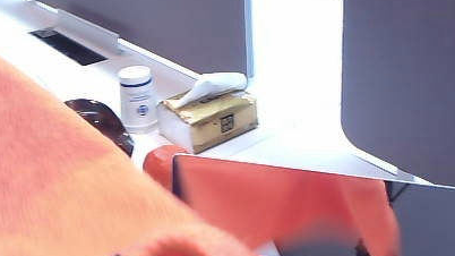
### longest dimension the white jar
11.0 centimeters

### Any idea how wide the white jar is?
5.4 centimeters

### distance the white jar seen at column 138, row 118 and the tissue pack seen at column 206, row 121
13.4 centimeters

